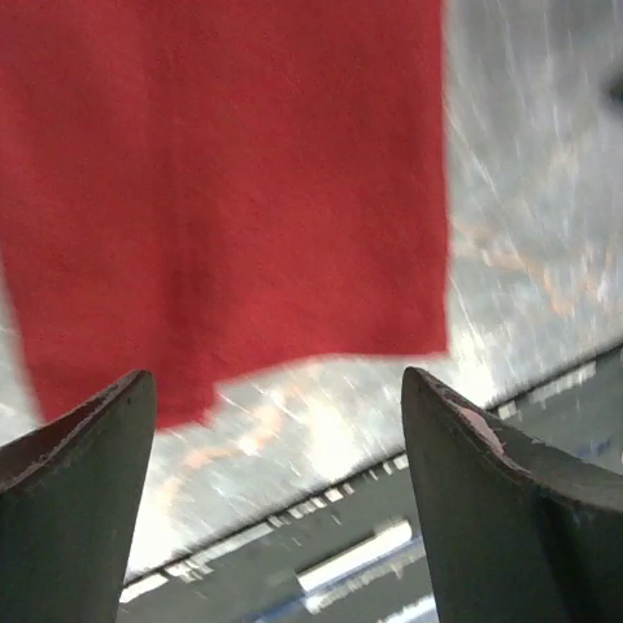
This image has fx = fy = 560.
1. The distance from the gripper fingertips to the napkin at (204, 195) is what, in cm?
8.7 centimeters
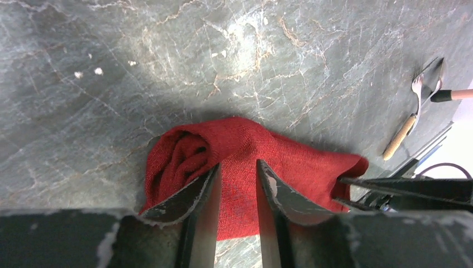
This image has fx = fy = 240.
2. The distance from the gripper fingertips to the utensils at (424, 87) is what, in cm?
35.0 centimeters
